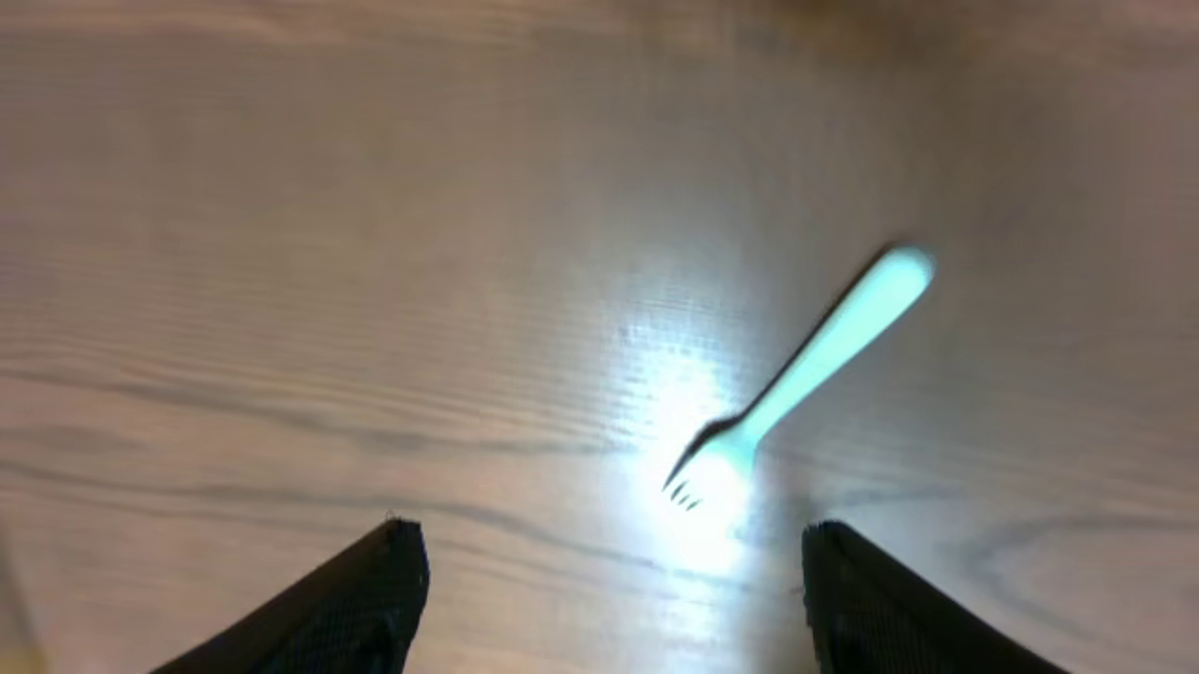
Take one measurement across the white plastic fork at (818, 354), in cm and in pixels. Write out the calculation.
Physical size ≈ 15.5 cm
Opposite edges: (685, 508), (911, 247)
Size in the image = √((911 - 685)² + (508 - 247)²) = 345 px
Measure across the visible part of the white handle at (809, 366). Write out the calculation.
Physical size ≈ 10.5 cm
Opposite edges: (745, 431), (923, 253)
Size in the image = √((923 - 745)² + (431 - 253)²) = 252 px
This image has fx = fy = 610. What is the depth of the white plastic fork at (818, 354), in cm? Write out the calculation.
Distance from the camera = focal length · physical size / size in the image = 610 · 15.5 / 345 = 27.4 cm
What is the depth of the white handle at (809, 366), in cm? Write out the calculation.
Distance from the camera = focal length · physical size / size in the image = 610 · 10.5 / 252 = 25.4 cm
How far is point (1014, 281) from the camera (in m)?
0.239
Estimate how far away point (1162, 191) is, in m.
0.220
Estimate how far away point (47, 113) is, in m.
0.295
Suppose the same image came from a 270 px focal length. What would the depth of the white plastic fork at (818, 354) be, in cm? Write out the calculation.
Distance from the camera = focal length · physical size / size in the image = 270 · 15.5 / 345 = 12.1 cm
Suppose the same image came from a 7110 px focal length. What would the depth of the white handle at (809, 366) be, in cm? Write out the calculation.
Distance from the camera = focal length · physical size / size in the image = 7110 · 10.5 / 252 = 296.2 cm
